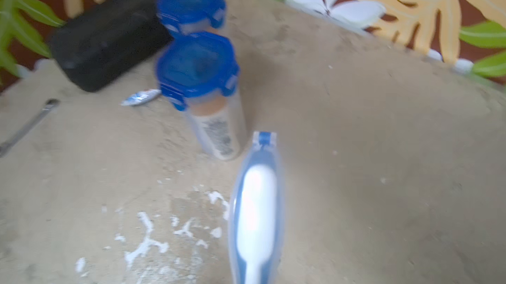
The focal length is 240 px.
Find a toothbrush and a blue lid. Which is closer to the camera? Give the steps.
Toothbrush: pixel (255, 230), depth ≈ 7.7 cm
Blue lid: pixel (192, 1), depth ≈ 29.5 cm
Comparison: 7.7 < 29.5
Closer to the camera: toothbrush
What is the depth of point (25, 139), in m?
0.436
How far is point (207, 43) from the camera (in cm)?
25.7
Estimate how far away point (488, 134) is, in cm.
32.6
